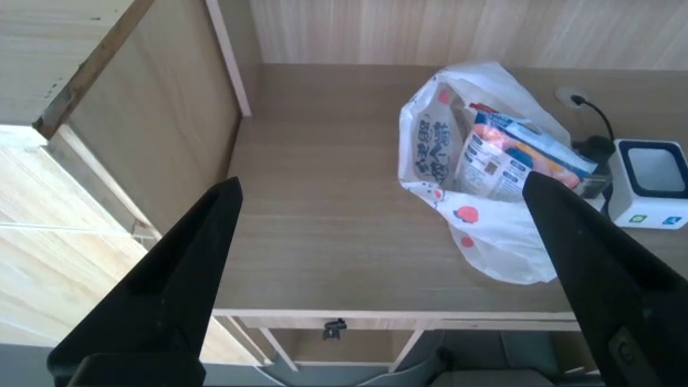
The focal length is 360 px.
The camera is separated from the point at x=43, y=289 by 55.2cm.
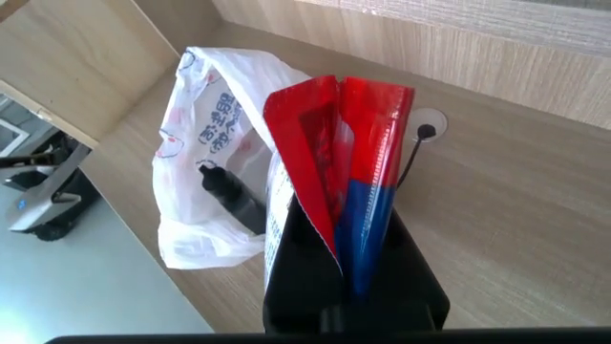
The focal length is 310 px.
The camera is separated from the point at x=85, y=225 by 165.6cm.
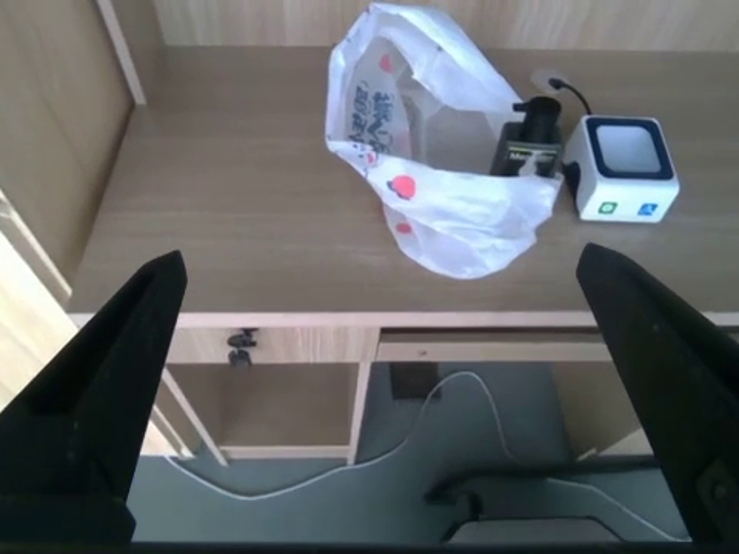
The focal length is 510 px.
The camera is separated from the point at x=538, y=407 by 124.5cm.
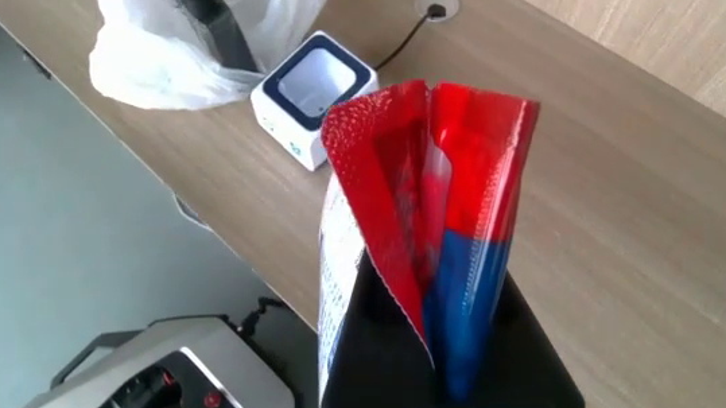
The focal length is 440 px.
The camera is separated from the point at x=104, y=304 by 119.9cm.
